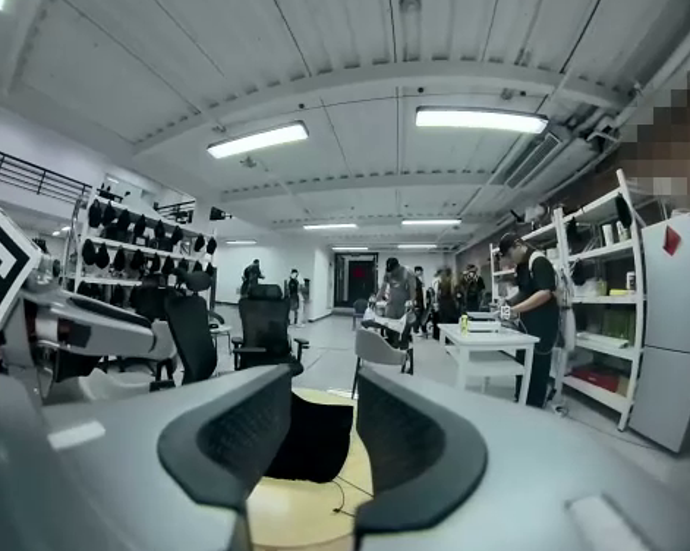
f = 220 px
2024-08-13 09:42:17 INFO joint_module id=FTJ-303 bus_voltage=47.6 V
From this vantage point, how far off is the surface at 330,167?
About 3.06 metres.
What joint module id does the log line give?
FTJ-303
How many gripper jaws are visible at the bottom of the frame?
Two jaws
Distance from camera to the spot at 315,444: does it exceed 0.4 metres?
Yep.
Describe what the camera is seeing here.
A wrist-camera view of a large white workshop with people working, office chairs, white tables and shelves, and a black item on a pale yellow surface between two dark gripper jaws.
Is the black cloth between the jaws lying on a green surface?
No, the surface under it is pale yellow.
